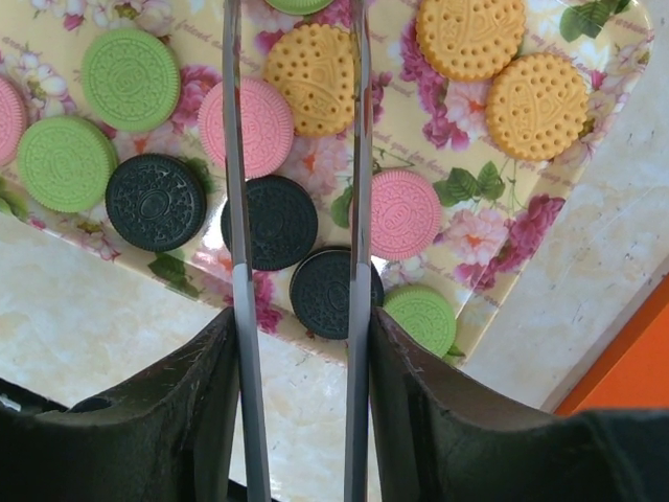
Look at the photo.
Operator: What's the 3D distance point (498, 134) to point (425, 158)?
(A) 1.6cm (B) 3.4cm (C) 0.7cm
Robot: (B)
Operator: Depth to point (113, 178), please.
(A) 20.3cm (B) 39.8cm
Robot: (A)
Operator: Judge whether point (498, 134) lies more than 10cm away from the camera.
(A) No (B) Yes
Robot: (B)
Operator: Which is the more faraway one, point (379, 348) or point (640, 113)?
(A) point (640, 113) (B) point (379, 348)
Robot: (A)
Operator: Point (577, 392) — depth?
(A) 25.8cm (B) 11.2cm (C) 17.0cm (D) 39.3cm
Robot: (A)
Operator: Am I right that point (202, 347) is closer to the camera than point (425, 158), or not?
(A) Yes (B) No
Robot: (A)
